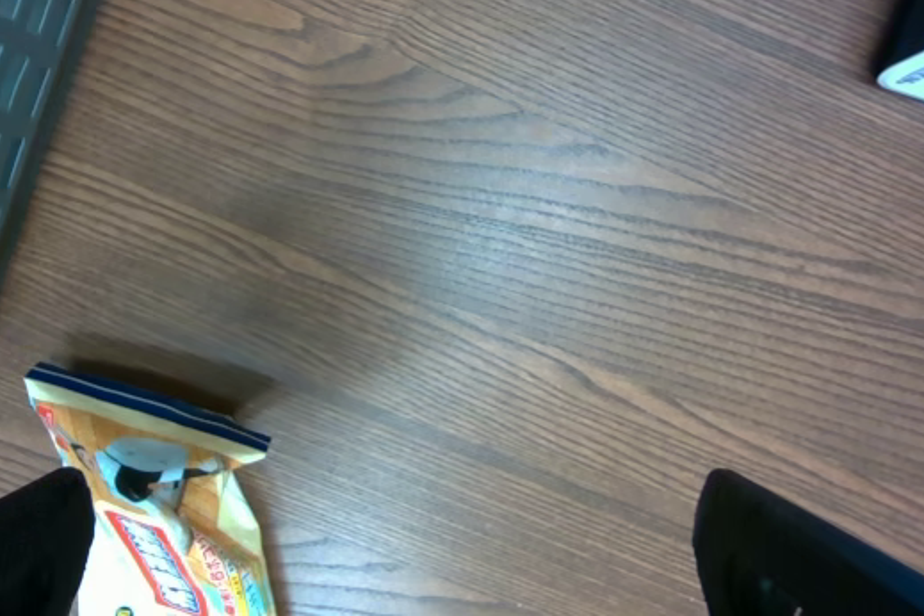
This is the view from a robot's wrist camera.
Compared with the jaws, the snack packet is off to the left.
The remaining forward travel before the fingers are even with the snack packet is 5.7 inches.
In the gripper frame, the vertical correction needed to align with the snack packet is 7.7 inches down.
